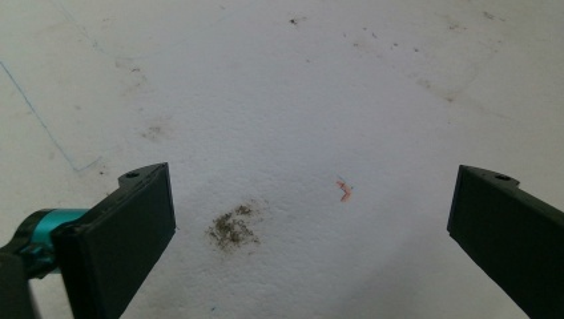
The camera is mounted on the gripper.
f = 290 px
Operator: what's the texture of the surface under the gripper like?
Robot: It's slightly bumpy, with dirty smudges and specks scattered over it.
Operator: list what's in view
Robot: black gripper jaws, teal and black part, white surface, dark smudges, blue lines, small orange-red bit
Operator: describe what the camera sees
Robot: Two black gripper jaws are over a scuffed white surface with dark smudges, a few thin blue lines and a tiny orange-red bit between the jaws.
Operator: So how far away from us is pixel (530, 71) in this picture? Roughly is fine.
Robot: about 0.18 meters
